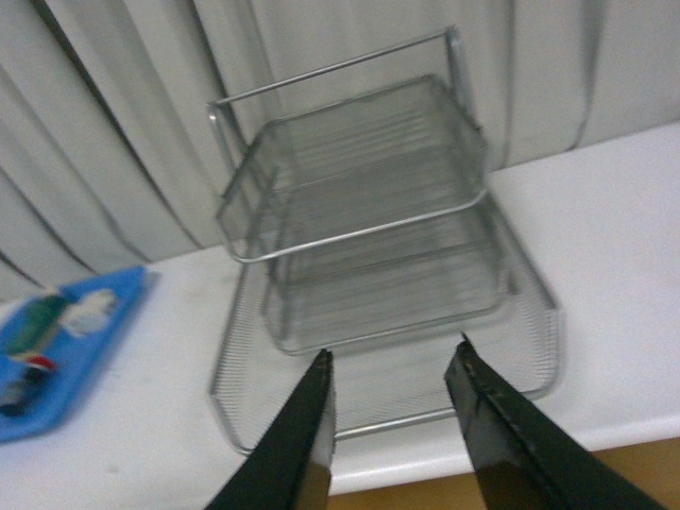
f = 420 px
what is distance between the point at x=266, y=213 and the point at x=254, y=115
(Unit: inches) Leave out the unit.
6

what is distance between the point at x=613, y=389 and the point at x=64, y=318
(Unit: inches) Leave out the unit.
32

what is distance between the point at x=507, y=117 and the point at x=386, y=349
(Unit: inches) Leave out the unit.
16

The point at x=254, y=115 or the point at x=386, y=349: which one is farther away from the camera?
point at x=254, y=115

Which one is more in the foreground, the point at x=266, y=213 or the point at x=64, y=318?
point at x=266, y=213

